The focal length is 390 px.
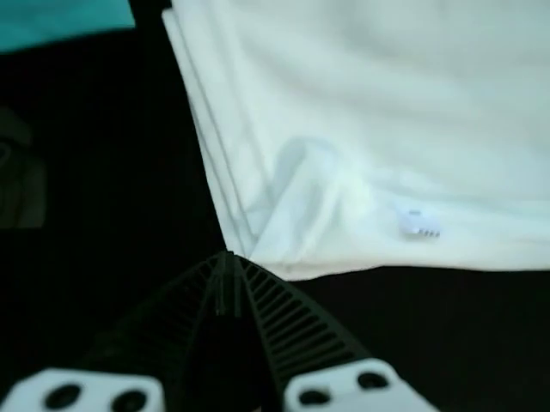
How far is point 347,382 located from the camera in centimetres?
7.1

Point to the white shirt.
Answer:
(388, 129)

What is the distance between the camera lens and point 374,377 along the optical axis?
74 millimetres

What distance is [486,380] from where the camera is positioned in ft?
0.618

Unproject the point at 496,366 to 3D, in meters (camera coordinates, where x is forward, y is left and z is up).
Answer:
(0.187, -0.107, -0.078)

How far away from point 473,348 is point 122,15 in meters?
0.224

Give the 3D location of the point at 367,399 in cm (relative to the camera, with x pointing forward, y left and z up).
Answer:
(6.8, -1.6, -3.4)

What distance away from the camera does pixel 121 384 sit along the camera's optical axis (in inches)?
2.68

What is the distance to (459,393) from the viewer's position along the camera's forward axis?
18.9 cm

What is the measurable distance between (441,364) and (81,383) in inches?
6.74

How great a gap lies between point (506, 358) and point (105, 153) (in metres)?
0.214

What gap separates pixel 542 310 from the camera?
0.603 feet

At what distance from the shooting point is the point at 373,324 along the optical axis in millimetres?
171

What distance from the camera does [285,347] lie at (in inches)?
3.34
